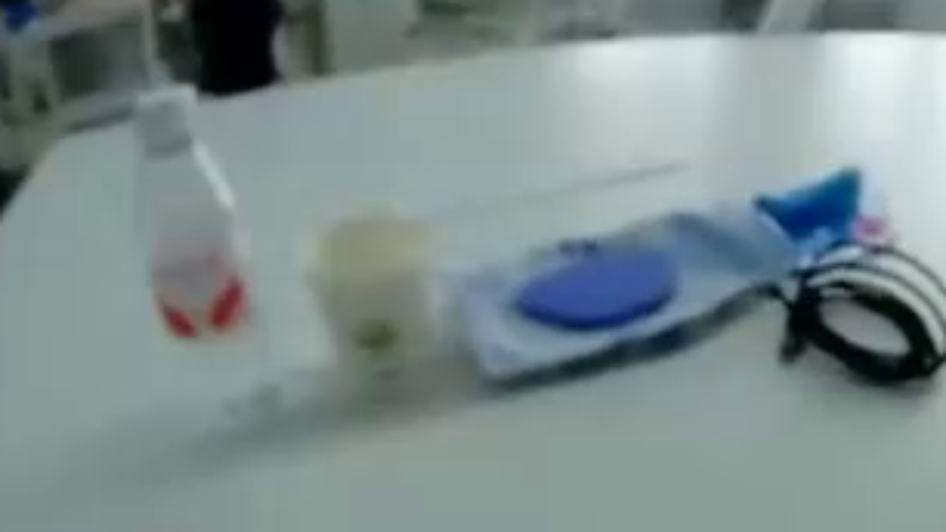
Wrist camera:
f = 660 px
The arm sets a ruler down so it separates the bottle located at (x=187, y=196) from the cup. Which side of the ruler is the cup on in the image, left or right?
right
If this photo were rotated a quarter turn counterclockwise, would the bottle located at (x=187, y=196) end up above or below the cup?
below
